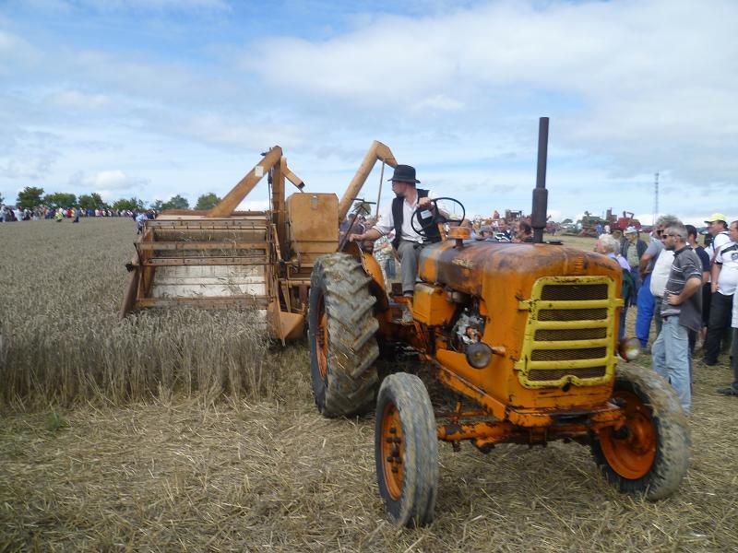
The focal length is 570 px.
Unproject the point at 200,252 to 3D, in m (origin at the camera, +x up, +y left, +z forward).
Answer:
(0.30, 2.12, 7.20)

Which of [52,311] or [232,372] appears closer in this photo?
[232,372]

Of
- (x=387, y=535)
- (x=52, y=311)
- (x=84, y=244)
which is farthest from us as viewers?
(x=84, y=244)

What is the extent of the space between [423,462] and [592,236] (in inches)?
1139

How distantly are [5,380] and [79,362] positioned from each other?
551 millimetres

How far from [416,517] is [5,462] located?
2.69m

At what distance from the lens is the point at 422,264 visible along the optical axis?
13.7ft

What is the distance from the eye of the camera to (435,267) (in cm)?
389

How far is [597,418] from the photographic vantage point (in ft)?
9.84

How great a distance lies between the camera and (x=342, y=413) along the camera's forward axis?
440 cm

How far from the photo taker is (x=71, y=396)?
4730 millimetres

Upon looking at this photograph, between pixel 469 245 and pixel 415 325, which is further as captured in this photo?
pixel 415 325

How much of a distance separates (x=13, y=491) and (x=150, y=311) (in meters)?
3.10

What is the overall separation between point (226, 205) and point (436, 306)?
4945 millimetres

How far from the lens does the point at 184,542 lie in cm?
288

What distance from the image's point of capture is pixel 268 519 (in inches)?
122

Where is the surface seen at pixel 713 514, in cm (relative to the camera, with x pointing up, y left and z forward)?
(-134, -194, 321)

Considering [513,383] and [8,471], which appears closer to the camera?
[513,383]

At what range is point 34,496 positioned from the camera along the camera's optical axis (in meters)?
3.23

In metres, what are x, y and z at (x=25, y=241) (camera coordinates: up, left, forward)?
(1.46, 14.49, 24.09)

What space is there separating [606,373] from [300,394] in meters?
2.86

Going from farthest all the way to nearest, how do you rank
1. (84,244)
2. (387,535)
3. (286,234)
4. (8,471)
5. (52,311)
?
1. (84,244)
2. (286,234)
3. (52,311)
4. (8,471)
5. (387,535)

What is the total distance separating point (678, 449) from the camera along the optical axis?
3.04m
